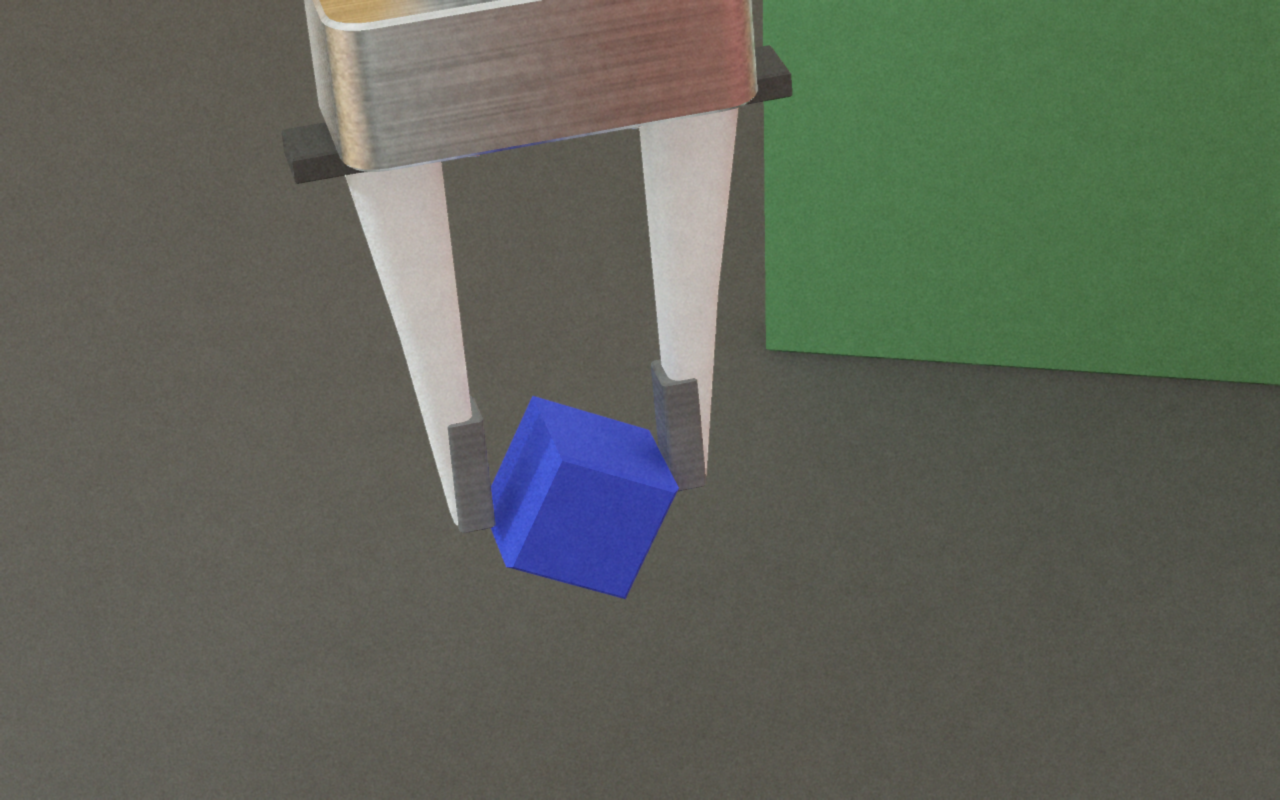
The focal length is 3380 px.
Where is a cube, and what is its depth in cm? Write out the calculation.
Location: (580, 498)
Opposite edges: (557, 580), (605, 417)
Span in the image = sqrt((605 - 557)**2 + (580 - 417)**2) = 170 px
Physical span ~ 4.0 cm
Distance from the camera = focal length * physical span / span in the image = 3380 * 4.0 / 170 = 79.5 cm
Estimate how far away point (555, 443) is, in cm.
74.1
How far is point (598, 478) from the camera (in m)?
0.741
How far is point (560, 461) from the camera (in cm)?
73.7
